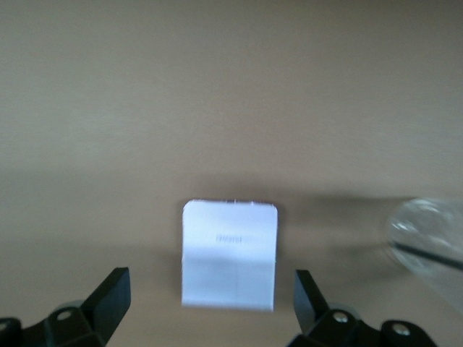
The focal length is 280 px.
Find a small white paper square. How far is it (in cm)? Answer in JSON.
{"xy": [228, 256], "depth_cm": 21.7}
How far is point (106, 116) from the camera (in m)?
0.229
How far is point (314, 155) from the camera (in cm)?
22.9
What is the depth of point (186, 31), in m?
0.224
